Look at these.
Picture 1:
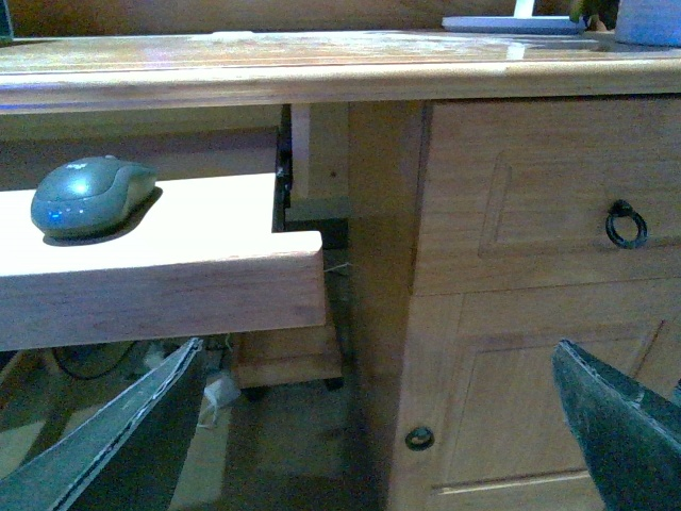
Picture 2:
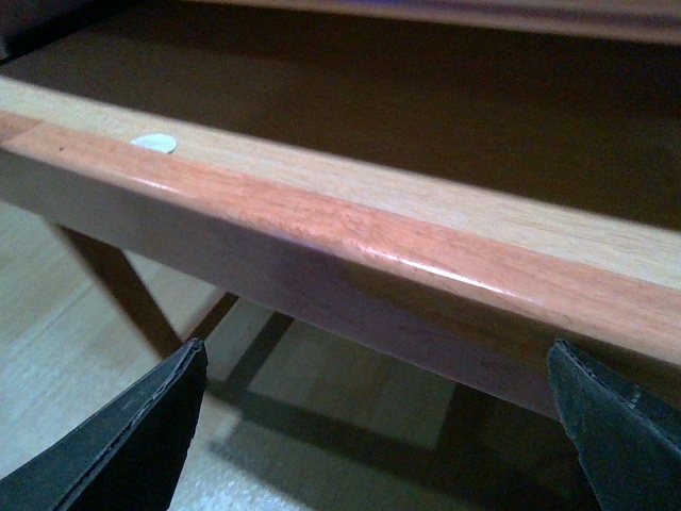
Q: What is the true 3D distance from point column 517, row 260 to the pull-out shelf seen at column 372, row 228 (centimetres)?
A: 3.9 cm
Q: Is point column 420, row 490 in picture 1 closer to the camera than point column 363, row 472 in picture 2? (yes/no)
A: Yes
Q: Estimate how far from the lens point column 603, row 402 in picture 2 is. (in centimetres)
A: 8.2 cm
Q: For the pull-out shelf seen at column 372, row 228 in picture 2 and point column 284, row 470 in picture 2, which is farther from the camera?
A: Point column 284, row 470 in picture 2
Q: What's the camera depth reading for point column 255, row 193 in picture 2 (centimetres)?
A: 13.4 cm
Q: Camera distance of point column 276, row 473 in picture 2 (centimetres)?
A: 74.7 cm
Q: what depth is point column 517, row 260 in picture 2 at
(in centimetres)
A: 10.9 cm
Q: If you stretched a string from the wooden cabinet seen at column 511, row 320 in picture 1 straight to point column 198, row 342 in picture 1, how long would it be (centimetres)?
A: 43.9 cm
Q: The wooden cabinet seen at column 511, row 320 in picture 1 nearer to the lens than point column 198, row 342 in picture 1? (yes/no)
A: No
